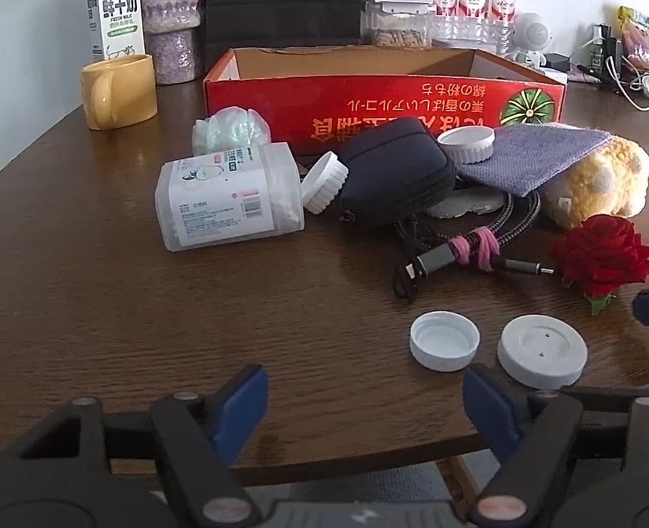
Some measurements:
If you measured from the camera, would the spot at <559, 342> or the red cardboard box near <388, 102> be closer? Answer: the spot at <559, 342>
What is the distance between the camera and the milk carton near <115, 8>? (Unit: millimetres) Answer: 581 millimetres
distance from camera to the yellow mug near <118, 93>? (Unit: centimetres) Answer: 47.8 centimetres
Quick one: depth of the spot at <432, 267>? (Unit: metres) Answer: 0.231 metres
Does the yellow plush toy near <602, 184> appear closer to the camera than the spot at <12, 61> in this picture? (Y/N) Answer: Y
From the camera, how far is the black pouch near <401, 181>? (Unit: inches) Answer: 10.0 inches
